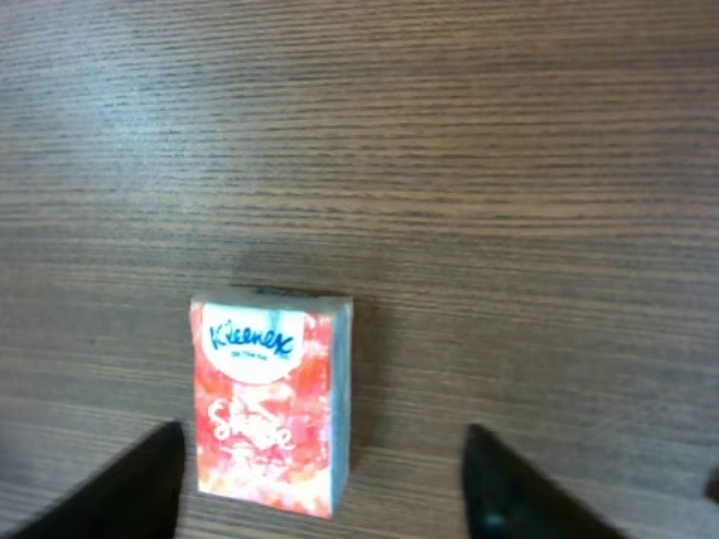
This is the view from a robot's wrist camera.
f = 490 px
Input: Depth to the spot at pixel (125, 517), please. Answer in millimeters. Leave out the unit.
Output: 63
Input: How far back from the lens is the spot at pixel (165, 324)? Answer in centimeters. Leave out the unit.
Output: 19.3
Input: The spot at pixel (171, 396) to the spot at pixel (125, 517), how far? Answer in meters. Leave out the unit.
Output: 0.144
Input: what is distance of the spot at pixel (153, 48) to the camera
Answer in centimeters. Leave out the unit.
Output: 17.5
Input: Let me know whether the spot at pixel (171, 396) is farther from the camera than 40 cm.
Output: No
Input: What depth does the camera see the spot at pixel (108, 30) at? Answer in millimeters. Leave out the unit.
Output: 176
